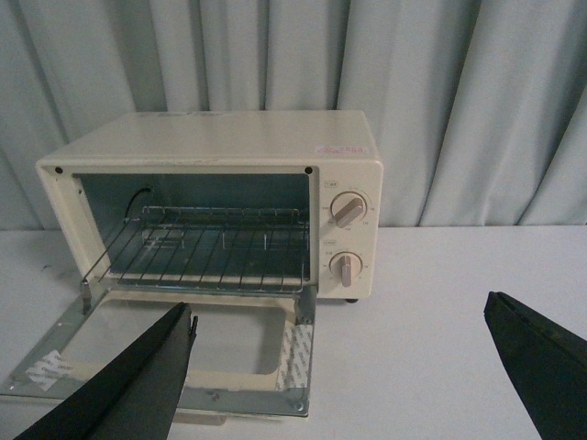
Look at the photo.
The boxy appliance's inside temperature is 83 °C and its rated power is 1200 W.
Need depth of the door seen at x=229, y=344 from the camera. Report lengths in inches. 16.4
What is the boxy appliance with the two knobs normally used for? It is used for toasting, baking or heating food.
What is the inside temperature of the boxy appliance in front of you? 83 °C
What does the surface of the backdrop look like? It hangs in soft vertical folds.
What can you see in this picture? A cream toaster oven with its door open sits on a pale surface in front of a light curtain, with two dark gripper fingers at the lower edges.
